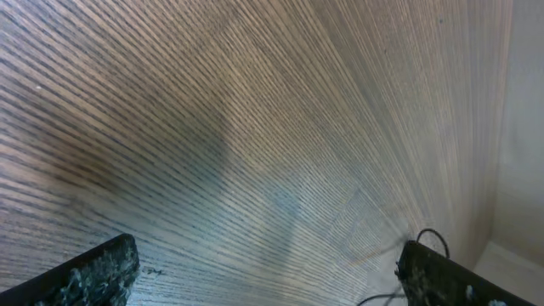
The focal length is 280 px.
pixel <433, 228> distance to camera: 41.1 centimetres.
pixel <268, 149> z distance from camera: 14.9 centimetres.
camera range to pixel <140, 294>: 12.9 centimetres.
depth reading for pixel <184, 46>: 10.5 centimetres.
